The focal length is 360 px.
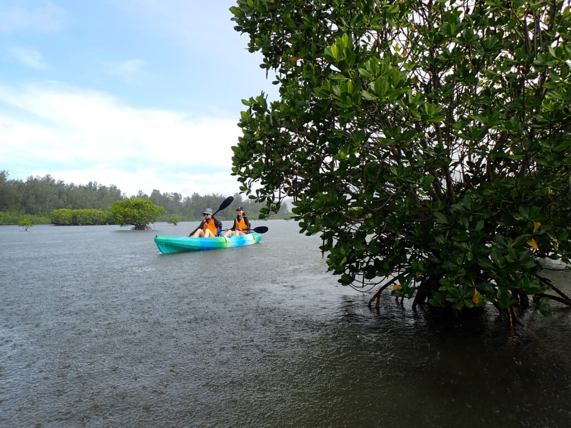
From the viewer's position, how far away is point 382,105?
3227mm

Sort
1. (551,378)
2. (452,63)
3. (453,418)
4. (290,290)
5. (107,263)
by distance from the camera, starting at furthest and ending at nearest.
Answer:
(107,263) → (290,290) → (452,63) → (551,378) → (453,418)

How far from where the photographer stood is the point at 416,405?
2936mm

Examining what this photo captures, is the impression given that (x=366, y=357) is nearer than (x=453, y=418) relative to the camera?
No

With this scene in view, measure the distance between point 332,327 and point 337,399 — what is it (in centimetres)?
192

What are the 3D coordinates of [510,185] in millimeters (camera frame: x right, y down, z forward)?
(2234, -280, 3574)

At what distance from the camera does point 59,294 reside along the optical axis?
23.9 ft

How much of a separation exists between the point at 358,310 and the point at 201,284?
3.83 meters

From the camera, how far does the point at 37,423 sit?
2.75 metres

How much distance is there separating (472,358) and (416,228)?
1505mm

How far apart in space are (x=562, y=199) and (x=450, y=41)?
82.2 inches

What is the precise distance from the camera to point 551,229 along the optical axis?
3.68 metres

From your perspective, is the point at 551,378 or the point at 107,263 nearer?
the point at 551,378

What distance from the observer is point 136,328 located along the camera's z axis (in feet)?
16.4

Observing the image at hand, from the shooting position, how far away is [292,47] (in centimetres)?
464

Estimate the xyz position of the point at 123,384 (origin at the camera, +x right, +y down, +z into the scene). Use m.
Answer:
(-1.51, 1.59, 3.37)

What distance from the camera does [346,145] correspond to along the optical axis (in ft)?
12.1

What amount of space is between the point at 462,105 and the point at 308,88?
2.09 meters

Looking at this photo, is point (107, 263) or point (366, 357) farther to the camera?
point (107, 263)

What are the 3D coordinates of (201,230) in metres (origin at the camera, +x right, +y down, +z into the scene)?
(-3.65, 0.71, 15.64)

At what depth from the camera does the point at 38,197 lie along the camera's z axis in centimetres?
7275

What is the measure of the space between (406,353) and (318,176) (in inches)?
89.6

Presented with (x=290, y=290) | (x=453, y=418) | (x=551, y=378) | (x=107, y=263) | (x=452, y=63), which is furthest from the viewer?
(x=107, y=263)
